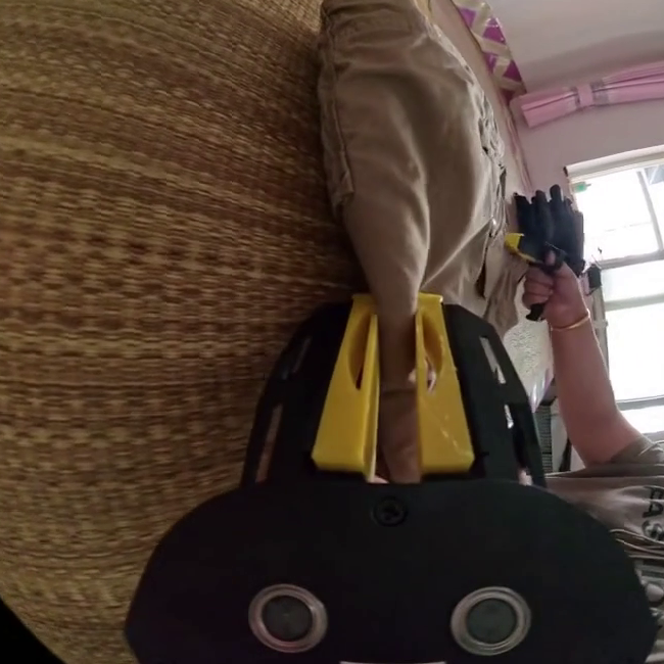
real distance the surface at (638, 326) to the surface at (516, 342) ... 2.23 m.
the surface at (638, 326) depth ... 1.52 m.
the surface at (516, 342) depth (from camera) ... 0.68 m.
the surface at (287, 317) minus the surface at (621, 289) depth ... -1.43 m.
